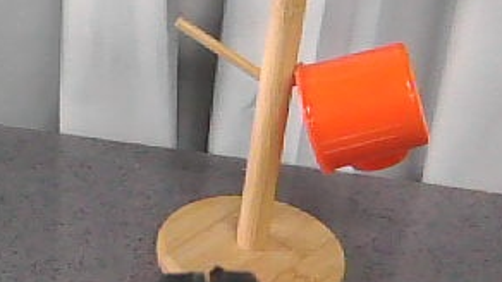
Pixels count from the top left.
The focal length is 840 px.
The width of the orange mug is 2.7 inches.
